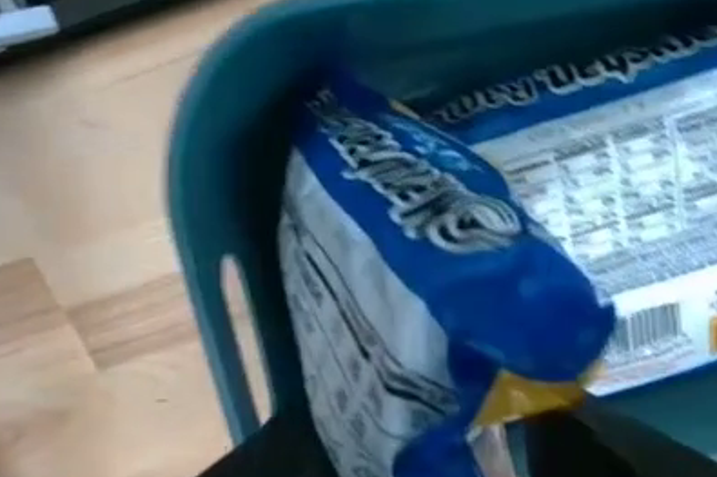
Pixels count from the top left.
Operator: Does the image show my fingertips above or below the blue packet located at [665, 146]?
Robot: below
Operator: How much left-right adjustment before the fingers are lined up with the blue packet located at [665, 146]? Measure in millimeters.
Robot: 65 mm right
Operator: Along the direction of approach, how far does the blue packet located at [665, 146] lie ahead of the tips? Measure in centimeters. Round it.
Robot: 6 cm
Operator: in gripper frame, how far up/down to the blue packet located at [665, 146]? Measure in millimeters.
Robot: 42 mm up
